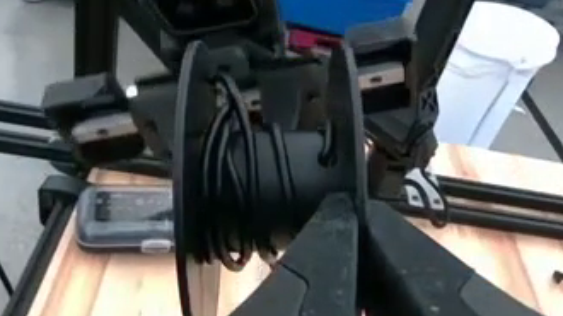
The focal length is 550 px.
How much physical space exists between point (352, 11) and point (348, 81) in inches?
79.30

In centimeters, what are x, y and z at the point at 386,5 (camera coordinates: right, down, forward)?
(39.5, -57.0, 202.4)

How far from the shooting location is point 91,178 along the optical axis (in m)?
0.66

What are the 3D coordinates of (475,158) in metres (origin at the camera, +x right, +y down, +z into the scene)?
(0.305, 0.000, 0.856)

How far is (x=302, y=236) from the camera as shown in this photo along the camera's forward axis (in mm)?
86

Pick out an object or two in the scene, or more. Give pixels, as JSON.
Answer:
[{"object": "cord", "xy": [227, 185]}]

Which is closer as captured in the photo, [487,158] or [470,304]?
[470,304]

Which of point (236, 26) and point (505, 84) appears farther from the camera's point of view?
point (505, 84)

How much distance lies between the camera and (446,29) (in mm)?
554

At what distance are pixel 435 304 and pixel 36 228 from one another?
1624mm

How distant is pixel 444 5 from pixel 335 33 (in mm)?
1612

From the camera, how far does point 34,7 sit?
94.88 inches

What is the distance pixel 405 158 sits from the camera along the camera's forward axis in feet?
2.22

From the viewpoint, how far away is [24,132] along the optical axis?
697mm

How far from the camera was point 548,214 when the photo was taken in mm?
774

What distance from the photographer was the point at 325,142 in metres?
0.13

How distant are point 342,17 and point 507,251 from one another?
4.960 ft

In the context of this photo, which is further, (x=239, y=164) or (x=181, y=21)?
(x=181, y=21)
